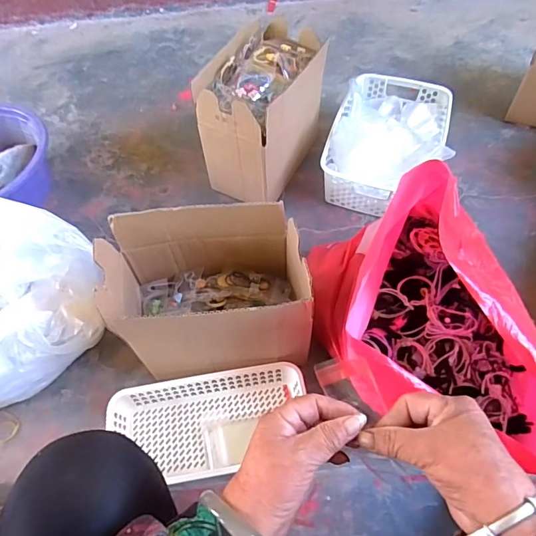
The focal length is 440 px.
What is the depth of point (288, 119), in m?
0.736
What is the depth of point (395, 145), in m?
0.778
